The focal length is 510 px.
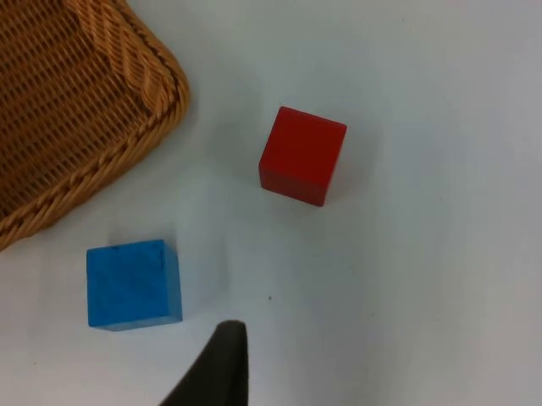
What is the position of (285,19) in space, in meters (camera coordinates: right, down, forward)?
(0.013, -0.168, 0.440)

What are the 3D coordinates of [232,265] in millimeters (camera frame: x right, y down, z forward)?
(-28, 35, 381)

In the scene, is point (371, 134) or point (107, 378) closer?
point (107, 378)

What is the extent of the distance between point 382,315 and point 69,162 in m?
0.257

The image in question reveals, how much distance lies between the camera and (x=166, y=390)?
356 millimetres

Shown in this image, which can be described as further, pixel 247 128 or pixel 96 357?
pixel 247 128

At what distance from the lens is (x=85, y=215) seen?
39.3cm

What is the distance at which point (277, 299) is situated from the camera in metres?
0.373

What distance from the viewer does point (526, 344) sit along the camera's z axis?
0.362 metres

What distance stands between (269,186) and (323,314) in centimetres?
10.2

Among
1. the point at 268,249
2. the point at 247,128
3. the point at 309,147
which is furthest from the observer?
the point at 247,128

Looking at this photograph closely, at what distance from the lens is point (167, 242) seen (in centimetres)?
38.6

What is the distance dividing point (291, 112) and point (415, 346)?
0.607ft

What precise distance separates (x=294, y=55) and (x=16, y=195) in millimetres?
243

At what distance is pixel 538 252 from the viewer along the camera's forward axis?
38.1 centimetres

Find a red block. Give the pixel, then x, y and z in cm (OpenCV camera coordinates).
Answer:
[302,155], at (2.2, -4.3, 35.2)

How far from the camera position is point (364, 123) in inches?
16.22

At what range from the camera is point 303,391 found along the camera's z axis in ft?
1.165
